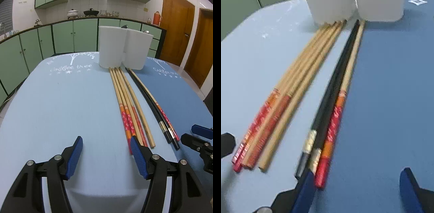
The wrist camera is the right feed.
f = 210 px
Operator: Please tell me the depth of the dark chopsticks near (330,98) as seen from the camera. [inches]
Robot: 7.4 in.
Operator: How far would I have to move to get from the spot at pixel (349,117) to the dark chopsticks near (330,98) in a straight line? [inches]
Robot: 1.1 in.
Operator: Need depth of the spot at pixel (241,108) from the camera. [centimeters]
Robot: 22.3 cm.
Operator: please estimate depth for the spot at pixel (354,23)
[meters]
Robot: 0.288 m.
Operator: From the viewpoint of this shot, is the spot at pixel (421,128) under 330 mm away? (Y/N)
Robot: Y.
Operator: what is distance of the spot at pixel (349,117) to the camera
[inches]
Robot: 6.8 in.
